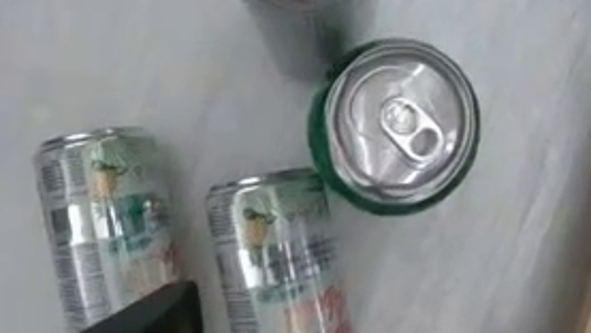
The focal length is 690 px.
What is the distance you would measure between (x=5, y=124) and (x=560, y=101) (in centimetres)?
29.2

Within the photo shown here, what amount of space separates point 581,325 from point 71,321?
239mm

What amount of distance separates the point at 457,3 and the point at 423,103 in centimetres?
14.6

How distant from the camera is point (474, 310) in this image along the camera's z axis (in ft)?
1.166

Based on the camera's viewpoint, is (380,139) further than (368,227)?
No

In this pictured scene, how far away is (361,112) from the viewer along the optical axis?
0.239m

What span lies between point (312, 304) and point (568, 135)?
16.4cm

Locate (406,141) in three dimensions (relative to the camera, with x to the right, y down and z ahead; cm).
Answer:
(3.8, -0.8, 23.6)

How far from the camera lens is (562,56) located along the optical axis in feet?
1.172

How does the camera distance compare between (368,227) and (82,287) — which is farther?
(368,227)

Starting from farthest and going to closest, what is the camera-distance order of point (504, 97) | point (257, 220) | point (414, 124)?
point (504, 97)
point (257, 220)
point (414, 124)

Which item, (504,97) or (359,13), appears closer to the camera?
(359,13)

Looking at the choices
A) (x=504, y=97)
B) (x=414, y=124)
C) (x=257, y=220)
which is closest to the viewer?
(x=414, y=124)

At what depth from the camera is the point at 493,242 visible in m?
0.356

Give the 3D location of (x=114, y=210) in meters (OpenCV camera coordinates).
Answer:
(-0.080, 0.020, 0.316)

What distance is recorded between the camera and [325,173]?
0.253m

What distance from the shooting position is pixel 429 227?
1.179ft

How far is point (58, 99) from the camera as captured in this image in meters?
0.380

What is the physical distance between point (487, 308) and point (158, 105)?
0.203m

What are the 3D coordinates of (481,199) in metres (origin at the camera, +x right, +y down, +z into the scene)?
(0.098, 0.017, 0.358)

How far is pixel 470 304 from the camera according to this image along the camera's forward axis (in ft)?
1.167

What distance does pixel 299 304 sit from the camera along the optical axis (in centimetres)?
30.8
